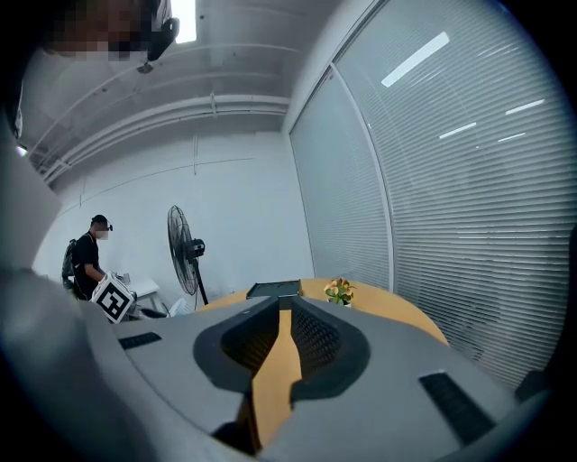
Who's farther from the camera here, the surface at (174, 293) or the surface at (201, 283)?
The surface at (174, 293)
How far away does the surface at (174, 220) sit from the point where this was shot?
1033 mm
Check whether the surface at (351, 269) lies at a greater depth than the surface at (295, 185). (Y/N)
N
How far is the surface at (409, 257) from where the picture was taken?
606 mm
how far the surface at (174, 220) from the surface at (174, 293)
1192 mm
